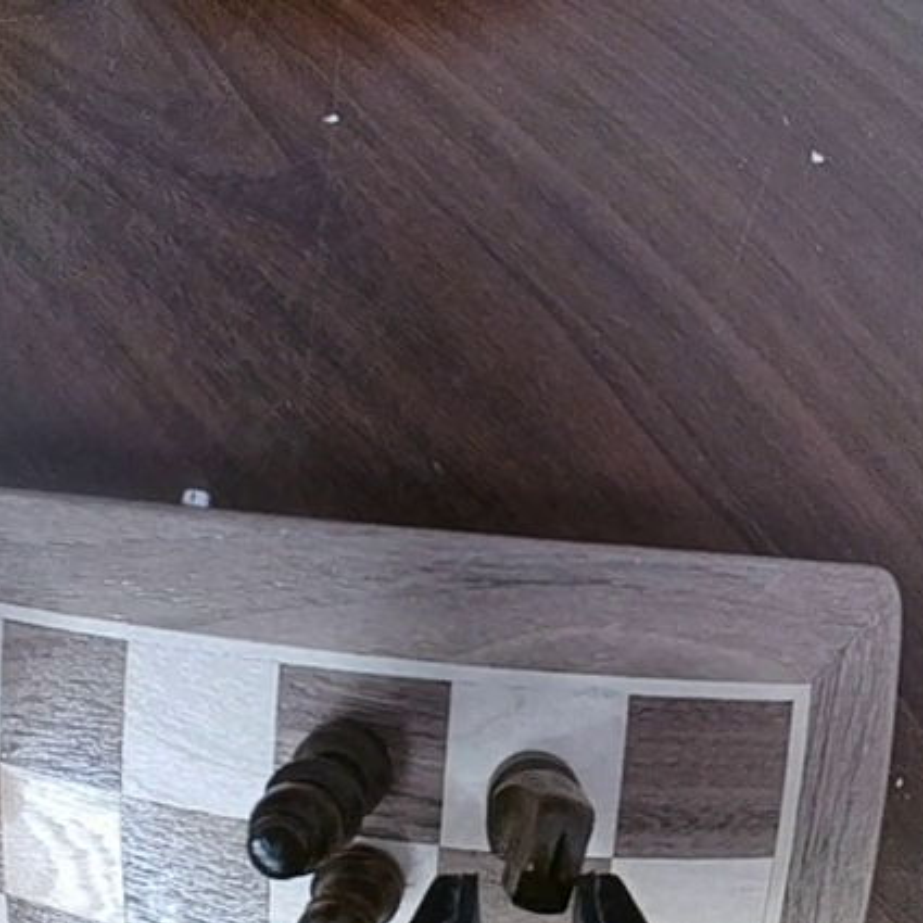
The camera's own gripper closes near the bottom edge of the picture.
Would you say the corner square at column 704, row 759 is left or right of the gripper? Right.
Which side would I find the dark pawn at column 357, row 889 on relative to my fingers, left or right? Left.
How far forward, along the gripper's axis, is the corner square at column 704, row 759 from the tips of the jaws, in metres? Approximately 0.03 metres.
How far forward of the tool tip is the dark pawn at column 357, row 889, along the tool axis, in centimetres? Approximately 1 centimetre.
